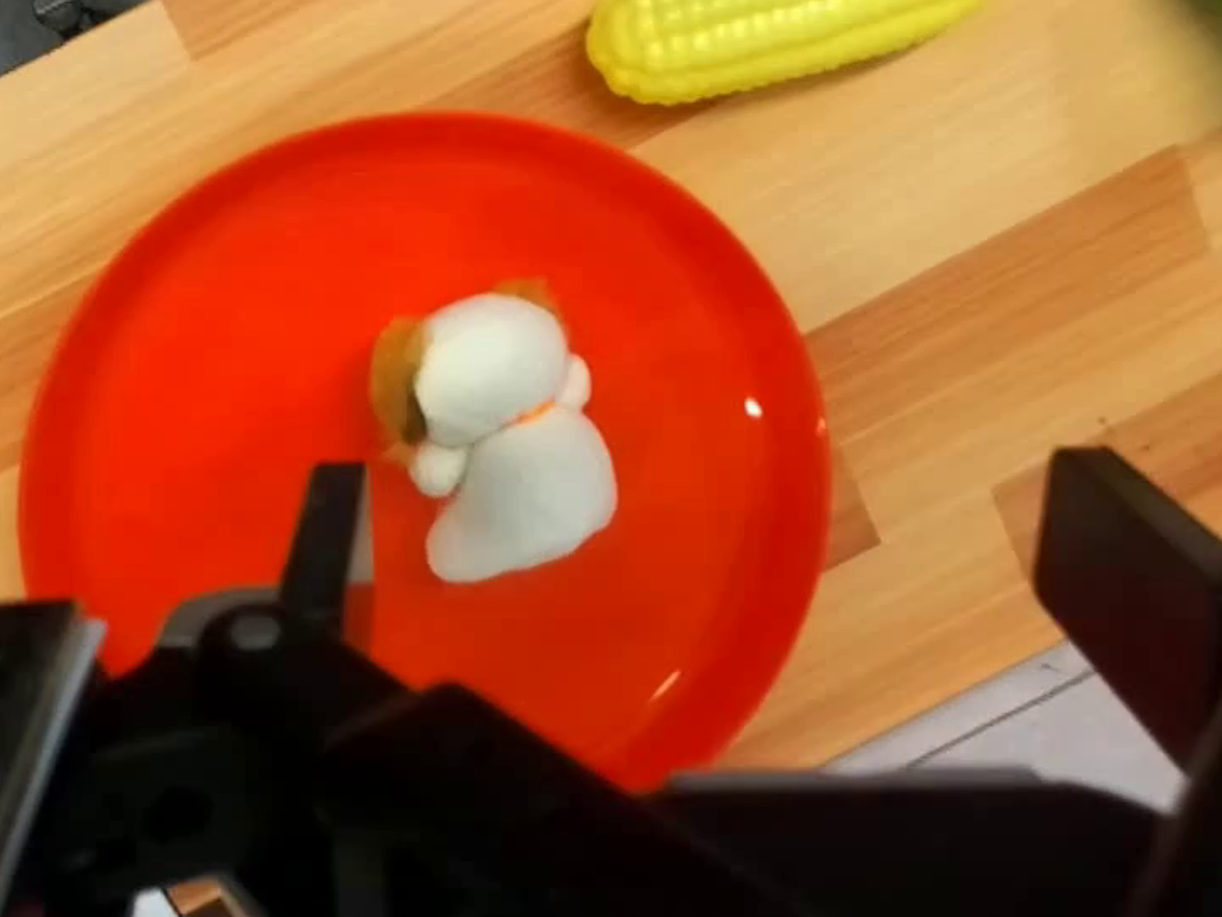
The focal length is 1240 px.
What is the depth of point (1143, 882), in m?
0.07
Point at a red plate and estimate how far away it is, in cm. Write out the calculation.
Location: (392, 211)
Edges: (62, 339), (825, 509)
Apparent size = √((825 − 62)² + (509 − 339)²) = 782 px
Physical size ≈ 17.7 cm
Depth = focal length × physical size ÷ apparent size = 1240 × 17.7 ÷ 782 = 28.1 cm
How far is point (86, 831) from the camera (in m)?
0.11
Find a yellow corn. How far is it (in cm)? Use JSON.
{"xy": [797, 0], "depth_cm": 26.3}
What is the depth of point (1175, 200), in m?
0.30
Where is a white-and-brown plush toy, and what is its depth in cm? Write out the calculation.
Location: (481, 380)
Edges: (453, 304), (539, 562)
Apparent size = √((539 − 453)² + (562 − 304)²) = 272 px
Physical size ≈ 5.9 cm
Depth = focal length × physical size ÷ apparent size = 1240 × 5.9 ÷ 272 = 26.9 cm
